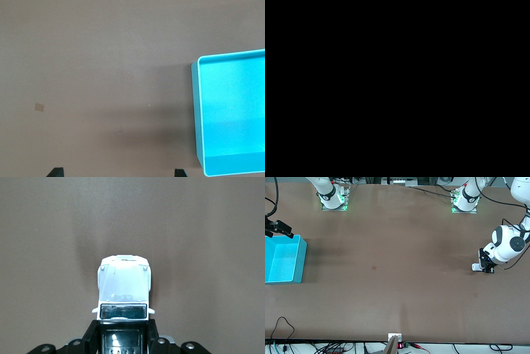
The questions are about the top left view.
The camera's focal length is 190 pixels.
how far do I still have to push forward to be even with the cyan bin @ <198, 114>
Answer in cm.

35.1

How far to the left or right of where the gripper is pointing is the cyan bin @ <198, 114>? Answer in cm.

19.3 right

